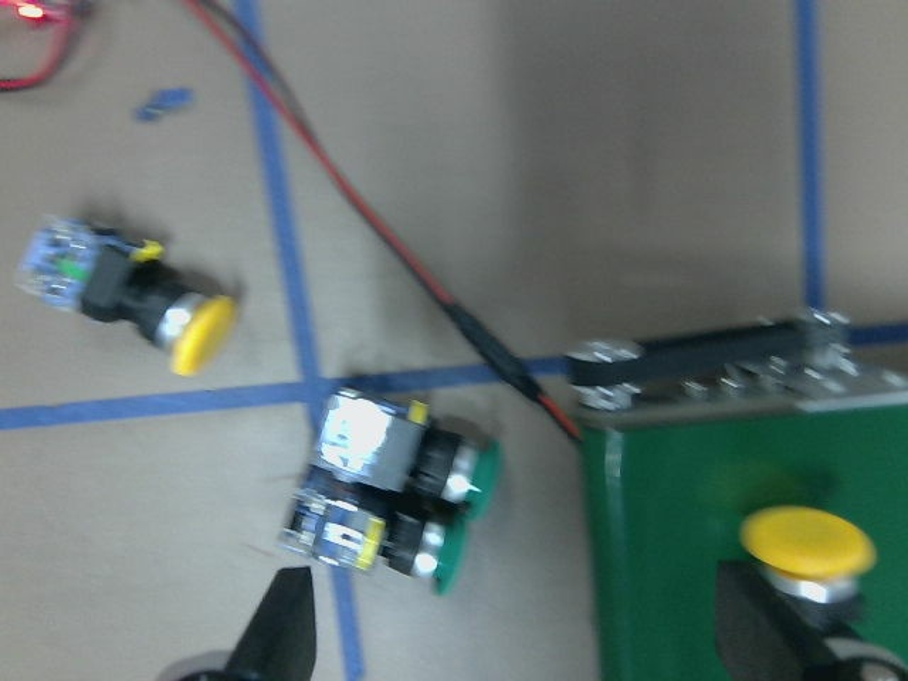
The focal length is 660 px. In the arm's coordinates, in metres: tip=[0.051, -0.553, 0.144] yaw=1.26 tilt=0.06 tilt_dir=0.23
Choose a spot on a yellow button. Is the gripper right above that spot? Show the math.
Yellow button: pixel (805, 542)
Going straight down, the gripper lands at: (474, 414)
Error right in the image ≈ 0.113 m
Error up in the image ≈ -0.026 m
Image right, in the arm's axes = (cos(yaw), sin(yaw)) = (cos(1.26), sin(1.26)) = (0.306, 0.952)
Image up, in the arm's axes = (-sin(yaw), cos(yaw)) = (-0.952, 0.306)
Move = error right × image right + error up × image up = 0.113 × (0.306, 0.952) + (-0.026) × (-0.952, 0.306) = (0.059, 0.100) m
New position = tip + move = (0.051, -0.553) + (0.059, 0.100) = (0.110, -0.453) m
Length of the move = √(0.059² + 0.100²) = 0.116 m
Lined up (within 0.02 m)? 0.116 ≥ 0.02, so no
